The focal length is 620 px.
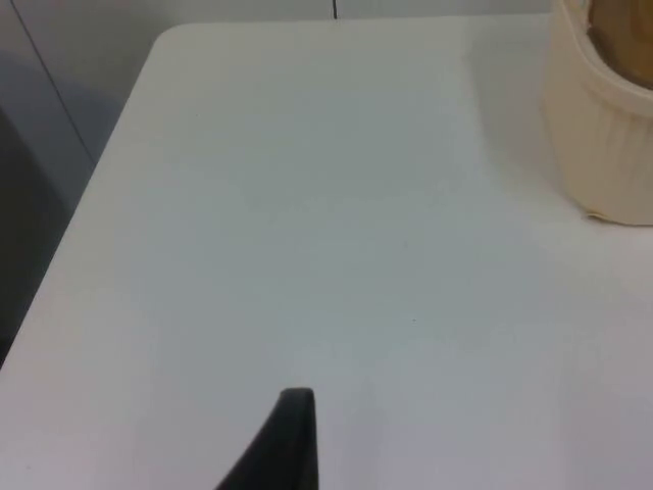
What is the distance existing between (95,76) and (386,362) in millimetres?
617

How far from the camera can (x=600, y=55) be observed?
44.8cm

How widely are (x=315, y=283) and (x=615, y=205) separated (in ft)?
0.768

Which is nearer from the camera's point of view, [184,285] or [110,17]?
[184,285]

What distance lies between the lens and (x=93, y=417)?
0.404 metres

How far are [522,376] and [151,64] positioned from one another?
0.518m

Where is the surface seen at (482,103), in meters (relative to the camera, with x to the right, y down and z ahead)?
(0.147, -0.148, 0.610)

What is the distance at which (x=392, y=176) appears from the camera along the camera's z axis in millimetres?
545

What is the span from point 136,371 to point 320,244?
166mm

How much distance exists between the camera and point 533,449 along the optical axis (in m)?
0.370

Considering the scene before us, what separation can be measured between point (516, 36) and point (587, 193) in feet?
0.901

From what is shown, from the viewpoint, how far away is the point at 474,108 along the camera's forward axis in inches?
23.79

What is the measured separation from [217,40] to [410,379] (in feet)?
1.602

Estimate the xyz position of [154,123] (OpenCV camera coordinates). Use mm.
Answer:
(-174, -132, 621)

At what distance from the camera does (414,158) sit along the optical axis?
0.559 metres

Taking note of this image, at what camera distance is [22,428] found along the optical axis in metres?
0.402

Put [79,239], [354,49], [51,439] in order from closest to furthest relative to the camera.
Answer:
[51,439]
[79,239]
[354,49]

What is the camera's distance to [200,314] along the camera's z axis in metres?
0.453

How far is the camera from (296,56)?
689 millimetres

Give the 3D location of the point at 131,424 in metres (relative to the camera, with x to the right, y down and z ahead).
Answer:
(-0.126, 0.106, 0.399)

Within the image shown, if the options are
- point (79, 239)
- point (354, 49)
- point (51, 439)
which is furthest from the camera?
point (354, 49)

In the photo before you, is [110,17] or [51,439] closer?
[51,439]
